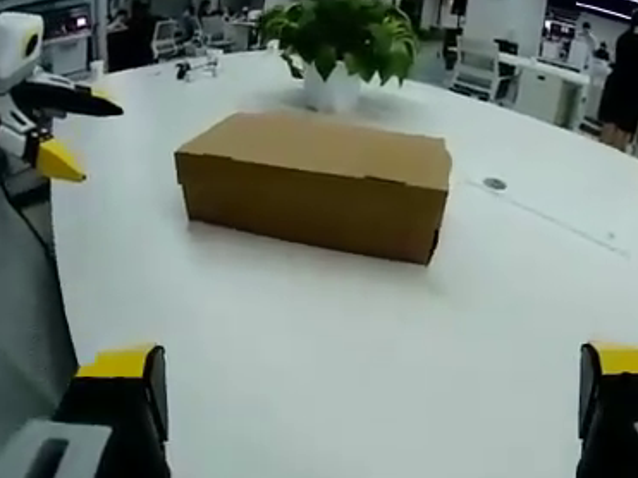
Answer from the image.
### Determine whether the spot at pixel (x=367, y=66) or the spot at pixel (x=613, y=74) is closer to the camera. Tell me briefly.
The spot at pixel (x=367, y=66) is the nearer one.

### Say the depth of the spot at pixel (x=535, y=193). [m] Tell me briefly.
Approximately 0.509 meters.

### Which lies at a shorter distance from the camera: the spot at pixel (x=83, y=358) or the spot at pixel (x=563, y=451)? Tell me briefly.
The spot at pixel (x=563, y=451).

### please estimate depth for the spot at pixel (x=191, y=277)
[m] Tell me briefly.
0.350 meters.

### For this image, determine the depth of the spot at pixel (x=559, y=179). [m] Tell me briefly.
Somewhere near 0.557 meters.

